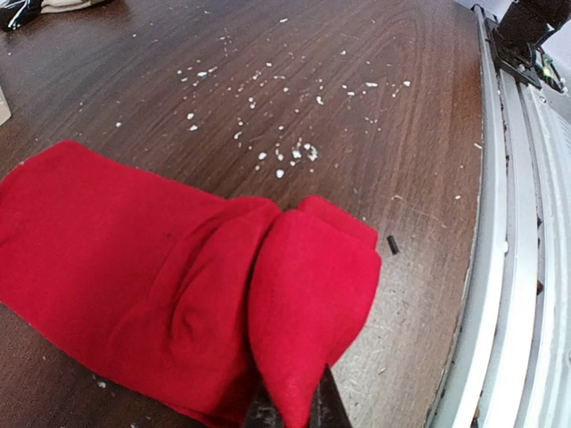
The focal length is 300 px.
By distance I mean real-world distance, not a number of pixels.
straight-line distance the point at x=397, y=160 to the point at x=86, y=367 ... 18 cm
the point at x=335, y=114 observed depth ... 16 cm
direct distance the point at x=325, y=390–the point at x=534, y=108 ... 33 cm
nearest pick (the point at x=534, y=108, the point at x=227, y=349) ... the point at x=227, y=349
camera depth of the point at x=86, y=367 ... 8 cm
lens-to-point at x=292, y=22 distance ... 22 cm
Euclidean distance the point at x=292, y=22 to the point at x=227, y=349 ... 25 cm
